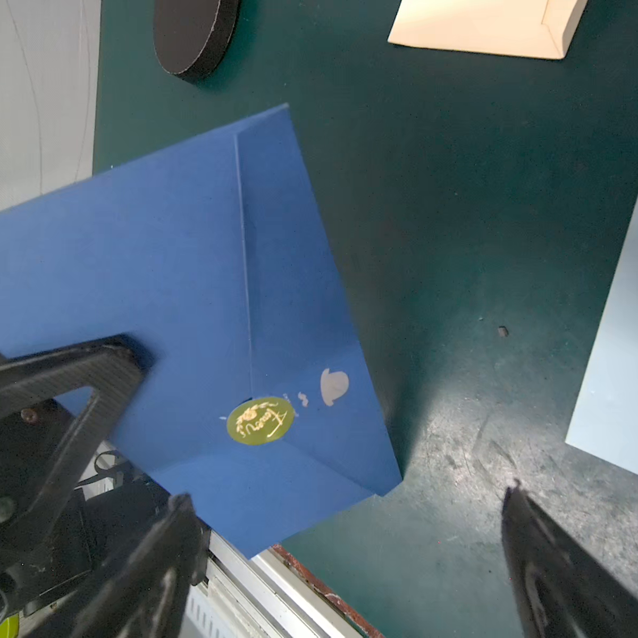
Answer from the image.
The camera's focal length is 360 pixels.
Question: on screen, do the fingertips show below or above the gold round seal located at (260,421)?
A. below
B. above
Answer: A. below

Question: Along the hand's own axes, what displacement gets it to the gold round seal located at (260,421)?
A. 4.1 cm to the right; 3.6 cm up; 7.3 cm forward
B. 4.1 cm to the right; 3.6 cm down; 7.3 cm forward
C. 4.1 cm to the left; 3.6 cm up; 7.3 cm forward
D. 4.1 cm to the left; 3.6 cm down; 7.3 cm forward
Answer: D. 4.1 cm to the left; 3.6 cm down; 7.3 cm forward

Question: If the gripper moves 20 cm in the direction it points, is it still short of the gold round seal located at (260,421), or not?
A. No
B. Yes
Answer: A. No

